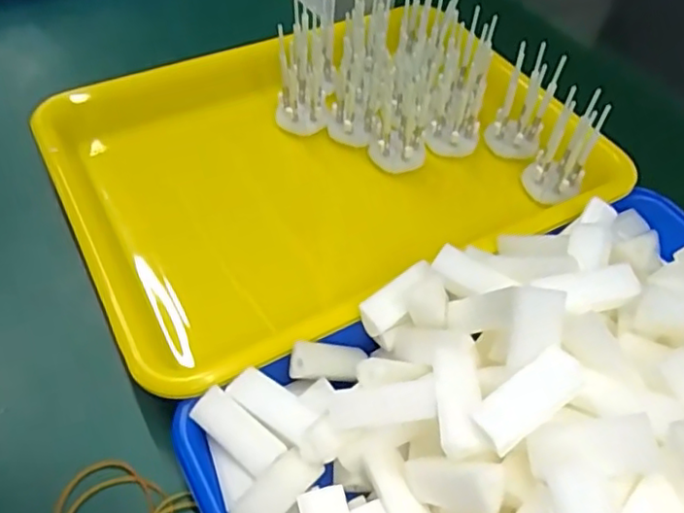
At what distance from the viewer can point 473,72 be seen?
1.386 ft

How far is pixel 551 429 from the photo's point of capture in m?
0.236

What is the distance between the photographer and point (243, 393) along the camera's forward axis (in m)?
0.284

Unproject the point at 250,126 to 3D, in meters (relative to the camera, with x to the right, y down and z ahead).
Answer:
(-0.072, -0.101, 0.481)

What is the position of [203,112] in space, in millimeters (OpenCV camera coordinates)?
(-104, -109, 464)

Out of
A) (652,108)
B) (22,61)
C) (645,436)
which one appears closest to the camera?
(645,436)

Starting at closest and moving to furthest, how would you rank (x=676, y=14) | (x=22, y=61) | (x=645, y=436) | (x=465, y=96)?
1. (x=645, y=436)
2. (x=465, y=96)
3. (x=22, y=61)
4. (x=676, y=14)

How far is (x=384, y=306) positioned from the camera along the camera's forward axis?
305 millimetres

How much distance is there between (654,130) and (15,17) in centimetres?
132.3

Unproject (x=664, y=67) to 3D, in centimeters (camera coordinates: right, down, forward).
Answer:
(66.9, -39.3, 127.4)

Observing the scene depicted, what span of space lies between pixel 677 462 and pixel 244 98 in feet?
1.234

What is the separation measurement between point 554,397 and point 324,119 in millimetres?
268

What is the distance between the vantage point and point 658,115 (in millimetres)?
1365

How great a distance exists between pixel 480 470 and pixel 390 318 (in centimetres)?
9.3

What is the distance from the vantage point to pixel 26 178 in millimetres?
591

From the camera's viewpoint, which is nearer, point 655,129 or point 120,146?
point 120,146

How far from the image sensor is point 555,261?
0.966 ft

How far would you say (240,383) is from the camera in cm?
28.6

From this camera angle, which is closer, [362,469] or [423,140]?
[362,469]

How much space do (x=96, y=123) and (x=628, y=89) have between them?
4.047 ft

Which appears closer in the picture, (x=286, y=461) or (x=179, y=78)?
(x=286, y=461)

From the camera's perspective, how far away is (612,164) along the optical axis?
0.397 metres

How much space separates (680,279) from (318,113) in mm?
259
